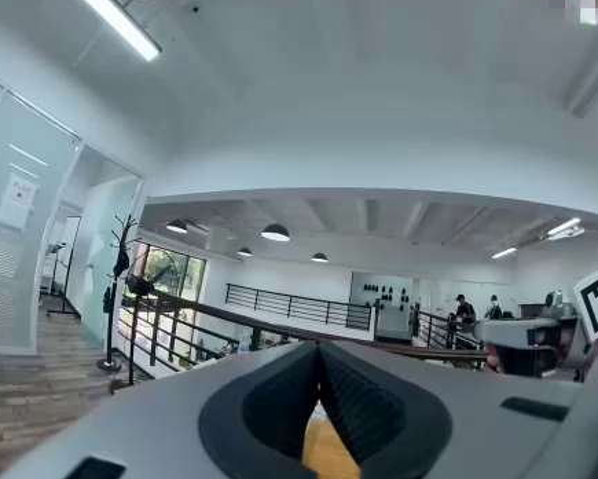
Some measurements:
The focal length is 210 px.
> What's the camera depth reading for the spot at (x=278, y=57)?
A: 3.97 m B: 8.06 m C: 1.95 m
C: 1.95 m
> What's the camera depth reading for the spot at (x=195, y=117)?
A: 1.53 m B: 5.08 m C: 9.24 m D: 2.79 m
D: 2.79 m
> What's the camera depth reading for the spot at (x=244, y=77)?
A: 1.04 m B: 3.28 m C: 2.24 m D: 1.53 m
C: 2.24 m
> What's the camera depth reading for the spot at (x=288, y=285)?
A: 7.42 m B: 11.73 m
A: 7.42 m
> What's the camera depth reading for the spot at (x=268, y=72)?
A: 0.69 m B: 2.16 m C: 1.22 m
B: 2.16 m
